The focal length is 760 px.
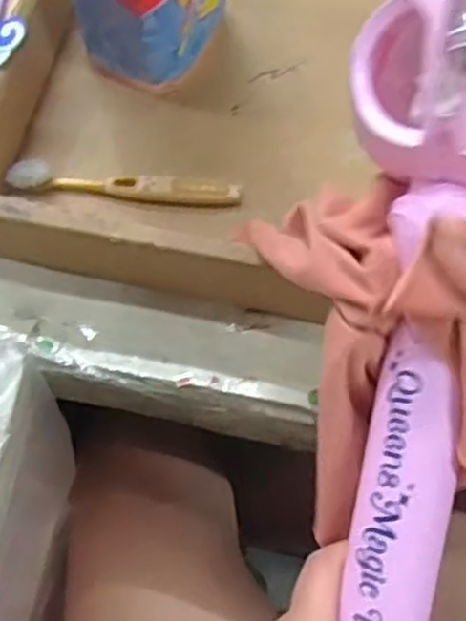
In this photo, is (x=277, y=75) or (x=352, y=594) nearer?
(x=352, y=594)

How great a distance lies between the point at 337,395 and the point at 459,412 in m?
0.05

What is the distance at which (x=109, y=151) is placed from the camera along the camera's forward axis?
0.49 metres

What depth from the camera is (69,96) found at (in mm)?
507

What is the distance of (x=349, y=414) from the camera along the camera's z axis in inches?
12.13

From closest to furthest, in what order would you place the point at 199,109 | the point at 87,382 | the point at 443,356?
the point at 443,356 < the point at 87,382 < the point at 199,109

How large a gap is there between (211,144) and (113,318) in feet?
0.42

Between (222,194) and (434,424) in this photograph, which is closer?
(434,424)

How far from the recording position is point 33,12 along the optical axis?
479 millimetres

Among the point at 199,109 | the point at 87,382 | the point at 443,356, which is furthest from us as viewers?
the point at 199,109

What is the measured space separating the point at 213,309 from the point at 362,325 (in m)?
0.17

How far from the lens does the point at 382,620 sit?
0.935 feet

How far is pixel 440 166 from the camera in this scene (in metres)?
0.28

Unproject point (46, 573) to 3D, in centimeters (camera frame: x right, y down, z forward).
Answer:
(-13.8, 19.5, 54.8)

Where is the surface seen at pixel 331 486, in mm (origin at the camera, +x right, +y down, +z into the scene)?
(42, 74, 314)

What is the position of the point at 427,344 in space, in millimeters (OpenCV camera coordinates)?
(73, 13, 287)

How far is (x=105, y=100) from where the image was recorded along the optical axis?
0.51m

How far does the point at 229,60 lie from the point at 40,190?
5.95 inches

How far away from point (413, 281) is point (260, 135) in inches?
9.62

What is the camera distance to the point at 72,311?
0.45 metres

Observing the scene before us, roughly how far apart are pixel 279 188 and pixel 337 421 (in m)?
0.20

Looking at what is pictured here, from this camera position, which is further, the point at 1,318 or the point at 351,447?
the point at 1,318

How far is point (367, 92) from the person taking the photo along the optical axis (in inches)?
11.95
